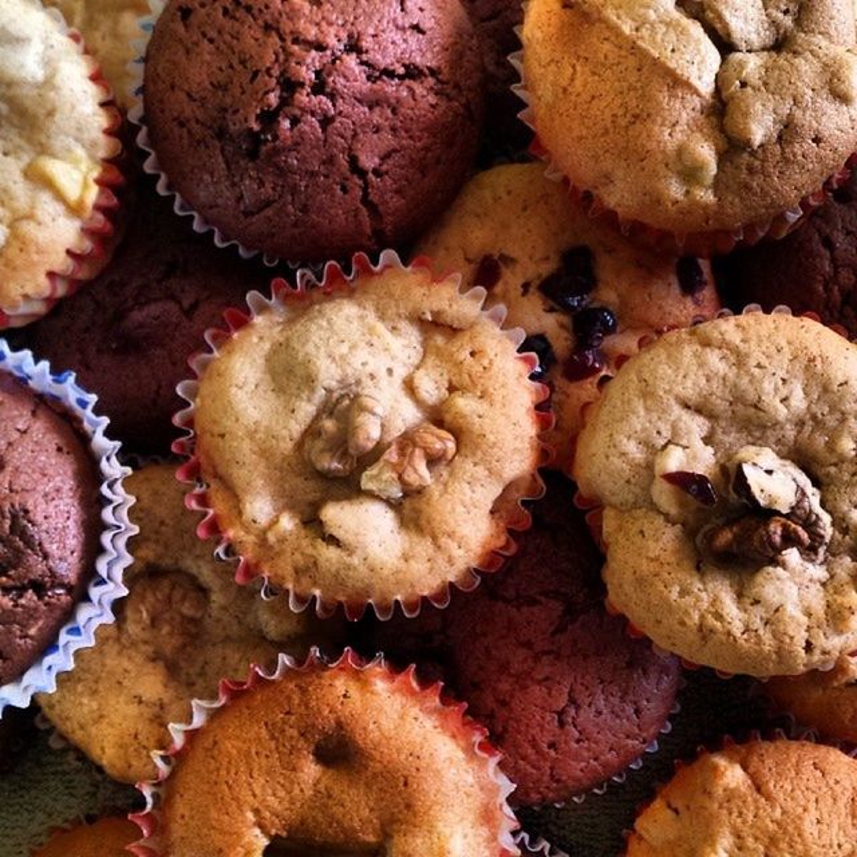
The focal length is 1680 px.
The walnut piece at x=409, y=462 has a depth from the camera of 30.5 centimeters.
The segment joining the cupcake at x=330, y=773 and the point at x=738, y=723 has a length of 9.9 centimeters.
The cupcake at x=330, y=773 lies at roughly 30.7 centimeters from the camera.
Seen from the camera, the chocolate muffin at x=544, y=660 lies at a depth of 33.3 centimeters.
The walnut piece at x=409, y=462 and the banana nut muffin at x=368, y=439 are 0.8 centimeters apart.
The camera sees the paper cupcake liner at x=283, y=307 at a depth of 32.8 centimeters.
